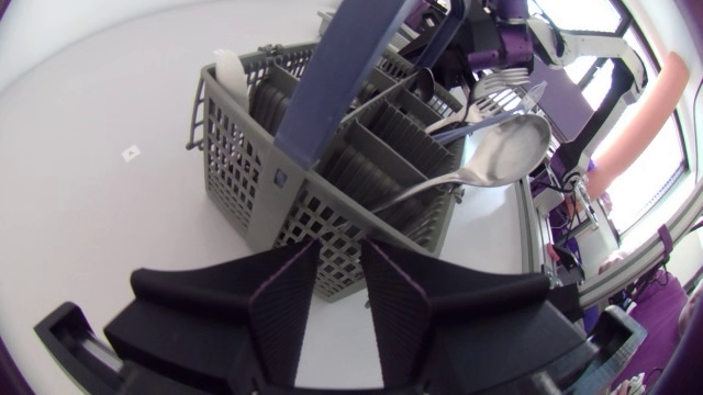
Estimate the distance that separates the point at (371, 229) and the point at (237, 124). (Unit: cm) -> 8.2
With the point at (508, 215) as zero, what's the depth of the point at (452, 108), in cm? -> -13.9
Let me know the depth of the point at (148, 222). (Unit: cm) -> 15.4
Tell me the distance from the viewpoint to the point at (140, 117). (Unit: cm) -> 20.1
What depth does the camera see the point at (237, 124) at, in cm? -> 11.5
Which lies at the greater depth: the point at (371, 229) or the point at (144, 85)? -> point at (144, 85)
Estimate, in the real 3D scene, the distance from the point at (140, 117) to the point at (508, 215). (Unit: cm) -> 58.8
